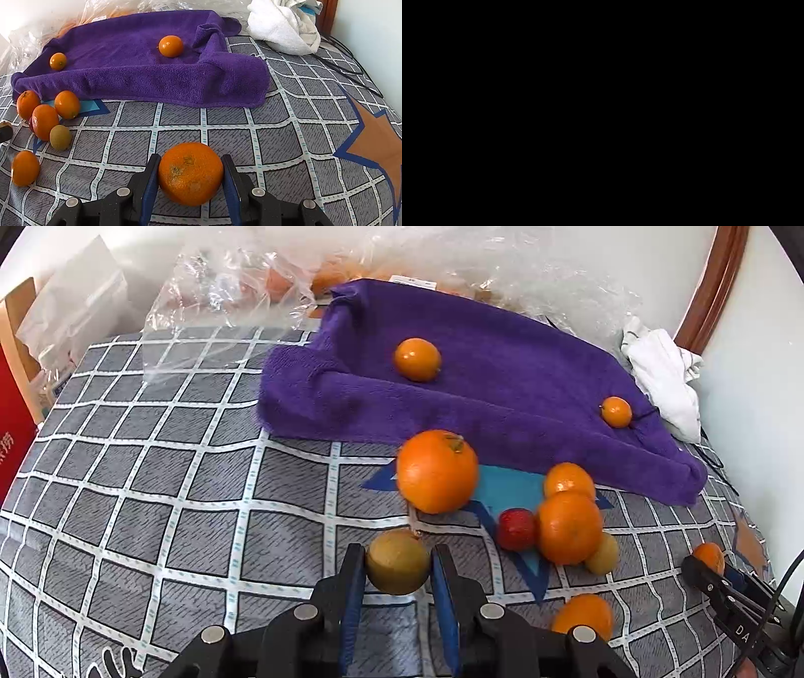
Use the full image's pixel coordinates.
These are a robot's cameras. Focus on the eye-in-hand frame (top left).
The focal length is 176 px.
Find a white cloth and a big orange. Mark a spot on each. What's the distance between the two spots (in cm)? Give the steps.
White cloth: at (284, 17), depth ≈ 20.1 cm
Big orange: at (190, 173), depth ≈ 9.2 cm
Difference across the image ≈ 22.1 cm
Depth difference = 20.1 − 9.2 = 10.9 cm
Distance = √(difference across the image² + depth difference²) = √(22.1² + 10.9²) = 24.6 cm
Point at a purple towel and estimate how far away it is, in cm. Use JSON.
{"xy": [136, 68], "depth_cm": 16.0}
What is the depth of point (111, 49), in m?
0.265
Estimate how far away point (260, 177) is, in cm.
11.9
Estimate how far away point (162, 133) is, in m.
0.150
